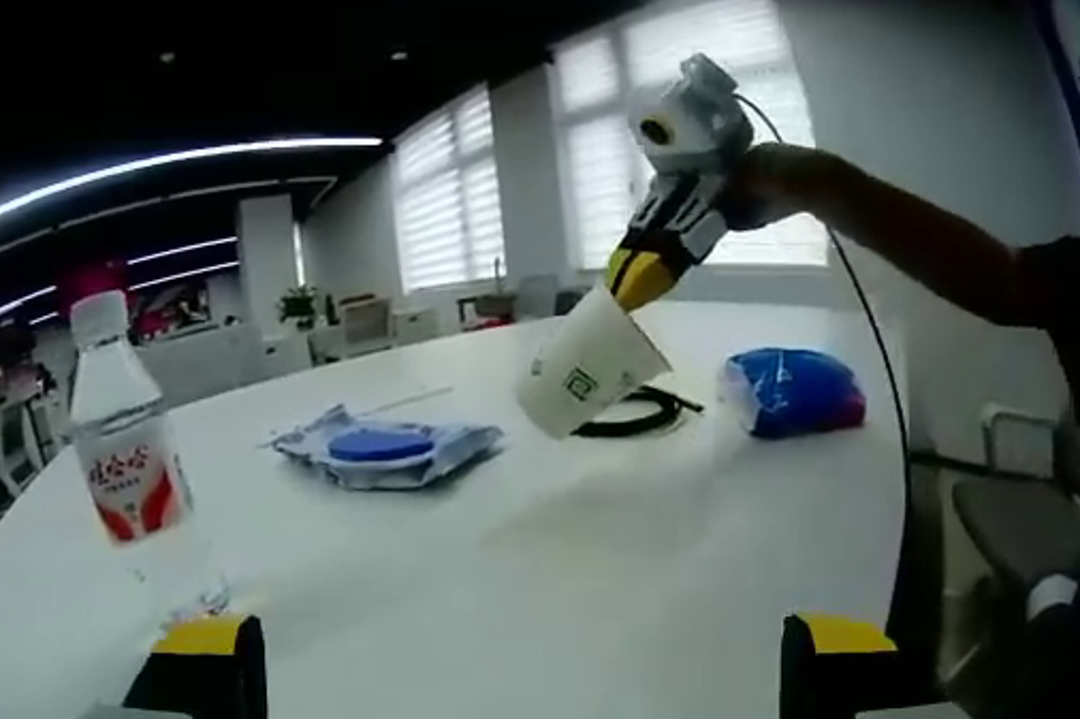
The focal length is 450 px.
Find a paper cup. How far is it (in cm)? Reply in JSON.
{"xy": [596, 357], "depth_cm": 24.7}
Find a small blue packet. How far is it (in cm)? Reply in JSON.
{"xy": [359, 453], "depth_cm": 36.2}
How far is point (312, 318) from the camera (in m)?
3.441
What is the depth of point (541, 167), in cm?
304.9
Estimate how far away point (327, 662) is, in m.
0.162
